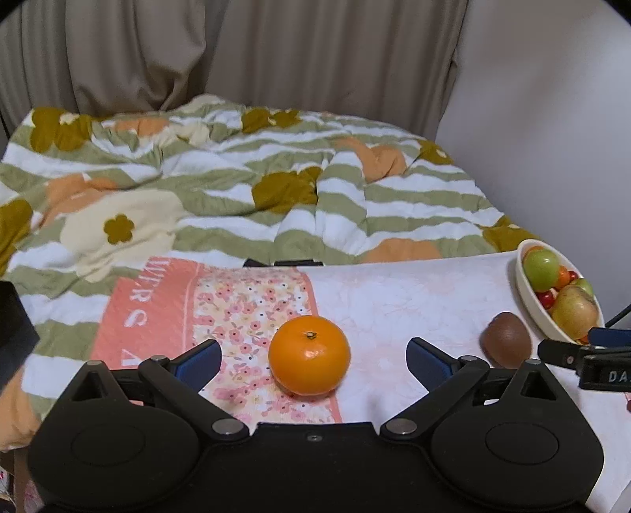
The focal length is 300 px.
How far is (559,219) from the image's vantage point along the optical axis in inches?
28.02

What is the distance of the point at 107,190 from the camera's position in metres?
0.558

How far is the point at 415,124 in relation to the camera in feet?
4.300

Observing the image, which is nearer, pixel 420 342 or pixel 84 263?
pixel 420 342

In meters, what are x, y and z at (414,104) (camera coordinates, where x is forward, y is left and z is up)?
(1.243, -0.500, 0.857)

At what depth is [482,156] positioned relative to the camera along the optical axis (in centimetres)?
100.1

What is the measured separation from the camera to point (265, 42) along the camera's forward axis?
919 mm

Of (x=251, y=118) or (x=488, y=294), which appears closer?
(x=488, y=294)

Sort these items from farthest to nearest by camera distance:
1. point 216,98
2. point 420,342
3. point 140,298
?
point 216,98
point 140,298
point 420,342

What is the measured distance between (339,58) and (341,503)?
1.377 m

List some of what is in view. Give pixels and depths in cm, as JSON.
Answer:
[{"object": "pink floral cloth", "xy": [394, 300], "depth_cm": 28.6}, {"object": "rumpled striped floral quilt", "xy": [237, 190], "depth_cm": 63.7}, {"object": "orange", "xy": [310, 354], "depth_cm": 18.8}]

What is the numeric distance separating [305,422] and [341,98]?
4.480 ft

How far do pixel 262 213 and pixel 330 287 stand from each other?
0.391 m

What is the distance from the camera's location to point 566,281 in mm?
328

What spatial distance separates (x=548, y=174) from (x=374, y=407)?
39.45 inches

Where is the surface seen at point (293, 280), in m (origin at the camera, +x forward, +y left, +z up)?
(0.285, 0.021, -0.005)

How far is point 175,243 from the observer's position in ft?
1.725

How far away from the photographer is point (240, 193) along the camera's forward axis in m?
0.631
